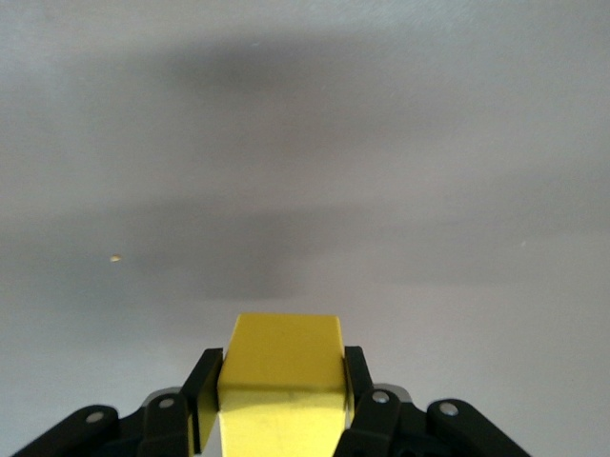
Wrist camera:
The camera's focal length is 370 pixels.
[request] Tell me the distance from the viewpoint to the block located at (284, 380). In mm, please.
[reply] Close to 135 millimetres.
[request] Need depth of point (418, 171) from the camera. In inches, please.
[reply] Estimated at 9.5 inches.
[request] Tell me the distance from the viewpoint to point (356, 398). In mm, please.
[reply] Approximately 121 millimetres.
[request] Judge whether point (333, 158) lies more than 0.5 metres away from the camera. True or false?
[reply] False.
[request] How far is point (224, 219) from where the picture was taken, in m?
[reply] About 0.267 metres.
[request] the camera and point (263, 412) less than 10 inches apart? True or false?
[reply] True.
